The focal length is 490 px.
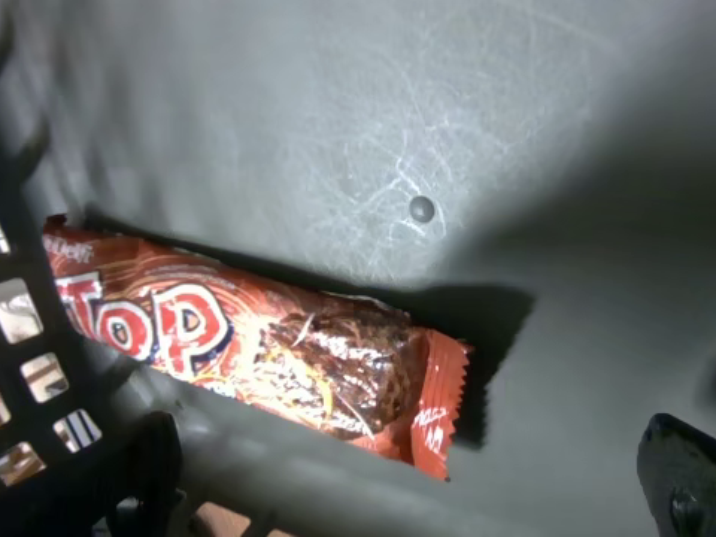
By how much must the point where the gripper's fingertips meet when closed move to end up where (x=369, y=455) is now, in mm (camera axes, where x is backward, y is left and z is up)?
(-68, 4, -29)

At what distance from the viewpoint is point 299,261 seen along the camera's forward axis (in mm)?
150

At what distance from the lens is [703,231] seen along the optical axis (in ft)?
0.293

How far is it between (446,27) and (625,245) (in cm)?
6.1

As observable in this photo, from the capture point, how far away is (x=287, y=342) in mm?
142

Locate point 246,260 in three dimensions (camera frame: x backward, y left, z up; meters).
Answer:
(-0.162, 0.036, 0.003)

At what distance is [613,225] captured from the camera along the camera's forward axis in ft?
0.322

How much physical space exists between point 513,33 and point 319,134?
0.055 meters

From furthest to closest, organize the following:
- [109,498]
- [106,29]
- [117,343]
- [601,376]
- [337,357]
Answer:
[117,343], [106,29], [337,357], [601,376], [109,498]

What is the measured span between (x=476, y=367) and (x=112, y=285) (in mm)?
128

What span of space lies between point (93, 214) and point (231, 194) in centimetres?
7.3

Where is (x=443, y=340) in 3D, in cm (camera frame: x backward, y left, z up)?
(-12.5, -2.3, -1.9)

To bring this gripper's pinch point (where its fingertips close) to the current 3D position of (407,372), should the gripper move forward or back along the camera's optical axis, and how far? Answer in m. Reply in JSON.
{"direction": "forward", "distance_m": 0.032}

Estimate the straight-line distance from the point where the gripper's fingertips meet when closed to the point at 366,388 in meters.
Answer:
0.035

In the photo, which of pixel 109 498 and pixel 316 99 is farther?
pixel 316 99

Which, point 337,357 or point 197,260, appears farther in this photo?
point 197,260

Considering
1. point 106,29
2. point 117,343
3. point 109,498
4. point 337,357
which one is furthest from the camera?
point 117,343

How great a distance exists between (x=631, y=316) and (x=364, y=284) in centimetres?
7.0

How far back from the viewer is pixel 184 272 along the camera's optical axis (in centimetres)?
16.4

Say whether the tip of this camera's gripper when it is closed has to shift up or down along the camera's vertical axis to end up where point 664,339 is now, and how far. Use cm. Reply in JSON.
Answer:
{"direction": "up", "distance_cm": 1.8}

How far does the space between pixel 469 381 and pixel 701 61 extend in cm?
9.0

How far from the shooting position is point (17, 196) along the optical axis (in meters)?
0.208

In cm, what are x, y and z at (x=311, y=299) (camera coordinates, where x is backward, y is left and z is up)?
(-14.4, 1.3, -0.9)

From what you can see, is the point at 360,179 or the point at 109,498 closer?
the point at 109,498

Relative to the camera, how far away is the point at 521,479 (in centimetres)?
13.1

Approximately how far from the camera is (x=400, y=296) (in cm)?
13.4

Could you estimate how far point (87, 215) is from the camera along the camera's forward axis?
19.6 cm
